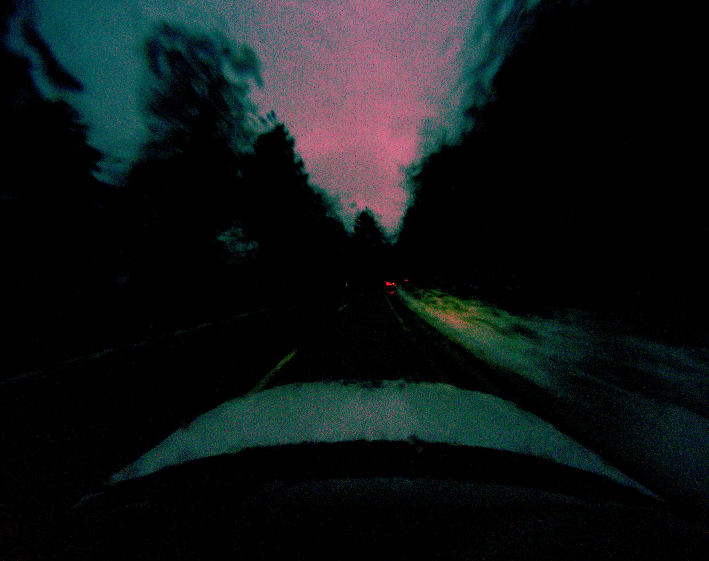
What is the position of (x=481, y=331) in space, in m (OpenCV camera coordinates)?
(3.44, 1.46, 7.47)

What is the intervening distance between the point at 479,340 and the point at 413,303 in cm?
1042

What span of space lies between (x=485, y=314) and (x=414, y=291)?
15882mm

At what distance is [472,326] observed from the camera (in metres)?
8.12

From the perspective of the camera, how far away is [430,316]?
38.1 feet

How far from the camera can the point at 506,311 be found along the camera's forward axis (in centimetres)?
734

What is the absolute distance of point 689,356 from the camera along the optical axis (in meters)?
3.15

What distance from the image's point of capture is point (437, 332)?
7389 millimetres

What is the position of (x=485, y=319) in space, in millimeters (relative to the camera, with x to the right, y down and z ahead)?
(3697, 1171, 7801)

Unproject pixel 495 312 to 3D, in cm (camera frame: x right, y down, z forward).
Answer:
(402, 98, 786)

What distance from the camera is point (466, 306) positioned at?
9784mm

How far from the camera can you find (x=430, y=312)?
1250 centimetres

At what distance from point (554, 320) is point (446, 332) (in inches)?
92.7

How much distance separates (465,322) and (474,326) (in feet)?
2.85

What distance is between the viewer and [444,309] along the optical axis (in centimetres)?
1146

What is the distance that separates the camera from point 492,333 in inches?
276
